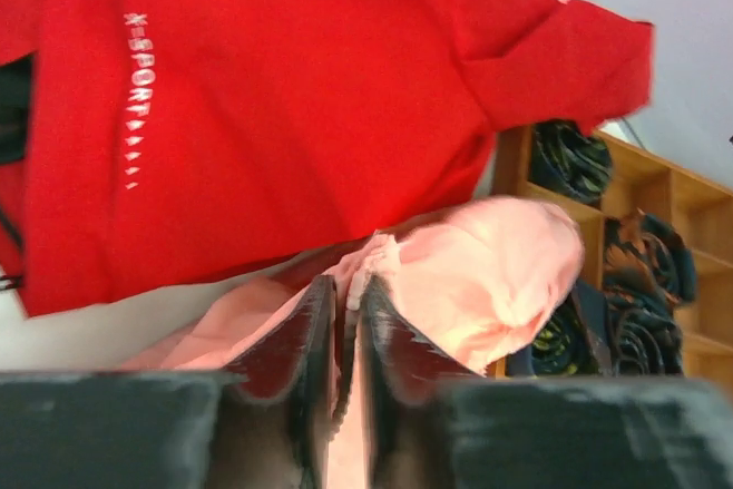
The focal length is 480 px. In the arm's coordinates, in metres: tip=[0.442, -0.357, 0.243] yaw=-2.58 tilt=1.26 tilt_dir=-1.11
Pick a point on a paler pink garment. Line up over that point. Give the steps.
Paler pink garment: pixel (480, 271)
Going straight down, the gripper lands at: (257, 353)
Error right in the picture ≈ 0.111 m
Error up in the picture ≈ 0.037 m
Picture right, in the arm's axes = (cos(yaw), sin(yaw)) = (cos(-2.58), sin(-2.58)) = (-0.846, -0.533)
Picture up, in the arm's axes = (-sin(yaw), cos(yaw)) = (0.533, -0.846)
Move = error right * picture right + error up * picture up = 0.111 * (-0.846, -0.533) + 0.037 * (0.533, -0.846) = (-0.074, -0.090) m
Goal = tip + move = (0.442, -0.357) + (-0.074, -0.090) = (0.368, -0.447) m
Length of the move = sqrt((-0.074)^2 + (-0.090)^2) = 0.117 m
Lined up to begin with (within 0.02 m)? 0.117 >= 0.02, so no
